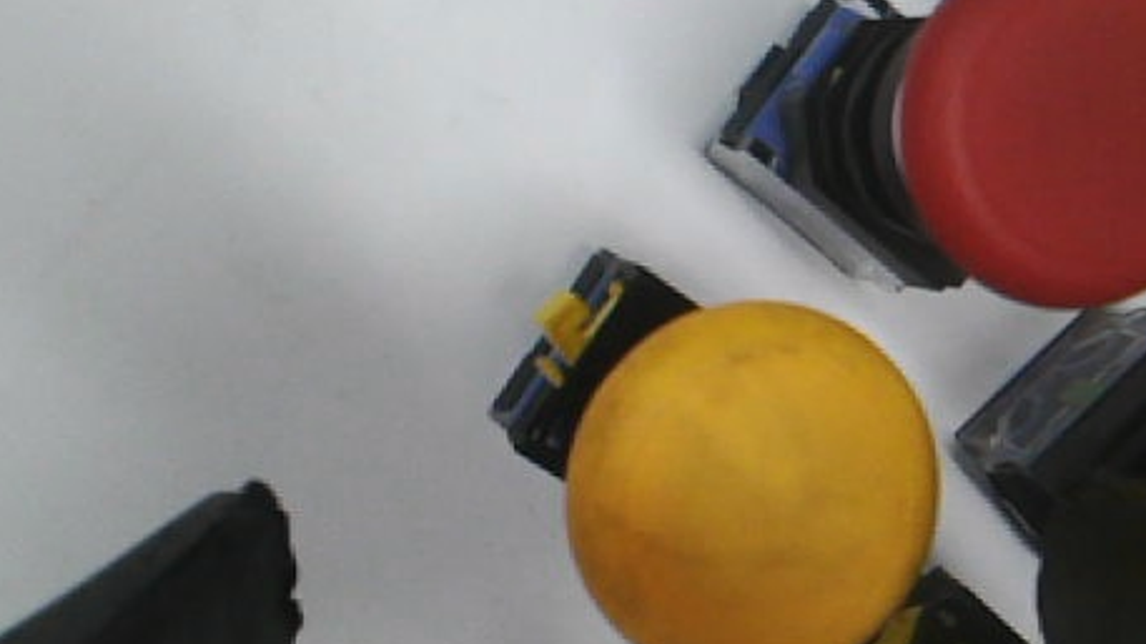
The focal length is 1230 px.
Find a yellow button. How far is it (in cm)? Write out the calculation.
Location: (751, 489)
Endpoints: (616, 628), (889, 356)
Span in the image = sqrt((889 - 616)^2 + (628 - 356)^2) = 385 px
Physical span ≈ 3.8 cm
Depth = focal length * physical span / span in the image = 1230 * 3.8 / 385 = 12.1 cm
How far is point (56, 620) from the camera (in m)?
0.086
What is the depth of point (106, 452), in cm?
17.6
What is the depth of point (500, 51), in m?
0.185
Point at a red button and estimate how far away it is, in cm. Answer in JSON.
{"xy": [1072, 111], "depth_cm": 12.4}
